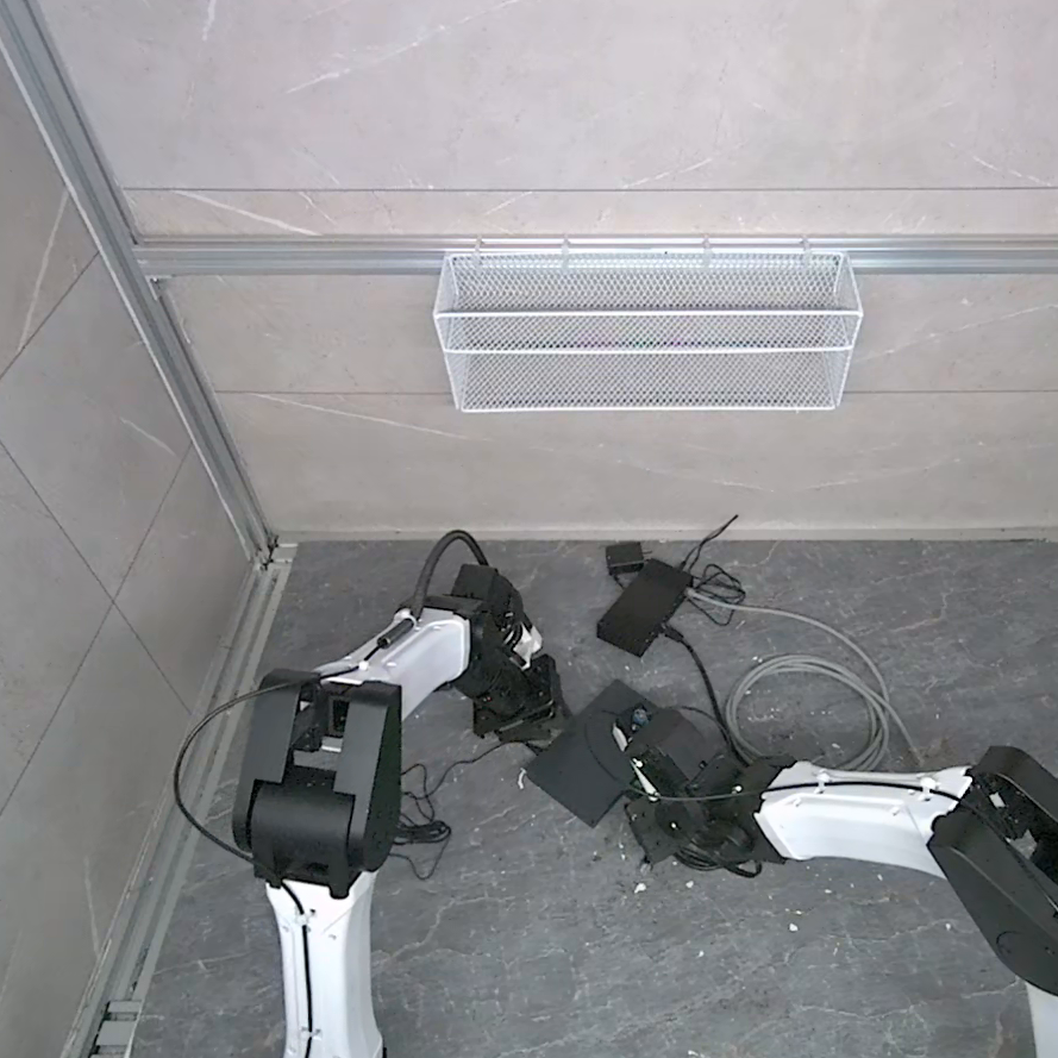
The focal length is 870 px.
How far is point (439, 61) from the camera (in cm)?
80.1
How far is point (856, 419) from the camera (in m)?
1.12
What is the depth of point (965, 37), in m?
0.79
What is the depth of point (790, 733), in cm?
103.0
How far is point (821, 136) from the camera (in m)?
0.86
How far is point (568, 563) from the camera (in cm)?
121.2
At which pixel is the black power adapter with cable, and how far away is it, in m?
(624, 558), 1.200 m
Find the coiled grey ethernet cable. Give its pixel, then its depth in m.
(878, 699), 1.044 m
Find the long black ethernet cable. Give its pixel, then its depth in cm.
(665, 627), 112.2 cm
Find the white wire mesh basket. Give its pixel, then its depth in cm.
(506, 346), 95.9 cm
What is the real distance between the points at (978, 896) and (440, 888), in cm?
57.9
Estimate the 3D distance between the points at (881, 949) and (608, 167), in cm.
83.6
